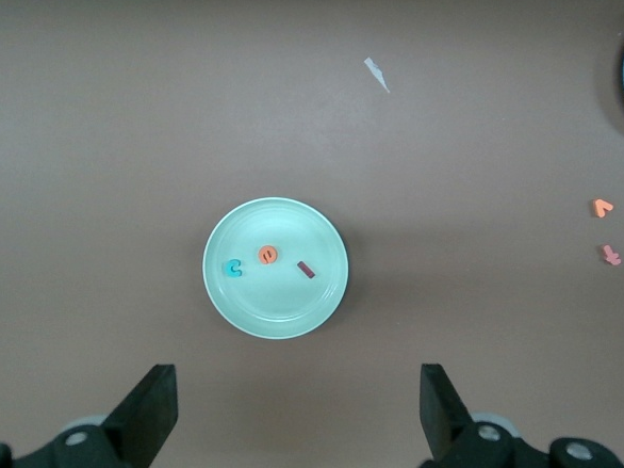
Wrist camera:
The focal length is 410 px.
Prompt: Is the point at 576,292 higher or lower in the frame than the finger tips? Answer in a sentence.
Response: In the frame, the point at 576,292 appears higher than the finger tips.

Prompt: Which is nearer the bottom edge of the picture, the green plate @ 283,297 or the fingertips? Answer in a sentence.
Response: The fingertips are closer to the bottom edge than the green plate @ 283,297.

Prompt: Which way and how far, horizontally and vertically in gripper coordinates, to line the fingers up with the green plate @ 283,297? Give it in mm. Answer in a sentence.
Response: To center the green plate @ 283,297 on the tool axis, the gripper moves 50 mm to the left and 89 mm down.

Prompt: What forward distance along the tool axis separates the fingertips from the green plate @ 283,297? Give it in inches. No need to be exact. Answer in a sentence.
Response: The approach-axis offset between the TCP and the green plate @ 283,297 is 16 in.

